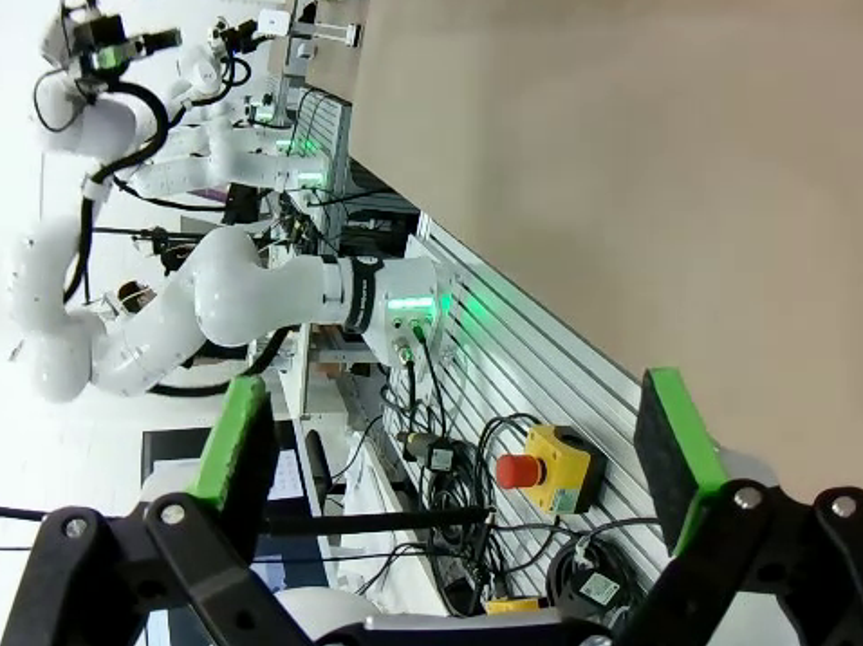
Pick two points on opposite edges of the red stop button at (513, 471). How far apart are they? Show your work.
True size: about 5.2 cm
Opposite edges: (495, 471), (546, 471)
Size in the image = 546 - 495 = 51 px
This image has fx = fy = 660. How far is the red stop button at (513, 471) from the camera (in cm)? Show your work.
Distance = focal length * true size / size in the image = 660 * 5.2 / 51 = 67.3 cm
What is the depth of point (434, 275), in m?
1.089
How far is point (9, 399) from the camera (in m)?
3.939
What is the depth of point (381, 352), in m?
1.078
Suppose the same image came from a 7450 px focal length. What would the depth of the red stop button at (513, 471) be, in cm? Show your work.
Distance = focal length * true size / size in the image = 7450 * 5.2 / 51 = 759.6 cm
